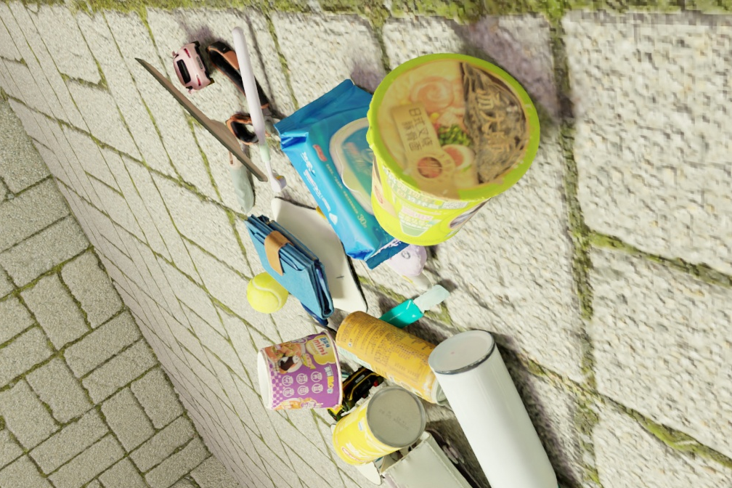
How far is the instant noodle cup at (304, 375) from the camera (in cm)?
91.4
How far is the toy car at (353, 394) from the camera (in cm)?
97.3
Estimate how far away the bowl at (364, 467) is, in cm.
102.9
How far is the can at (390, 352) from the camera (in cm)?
75.6
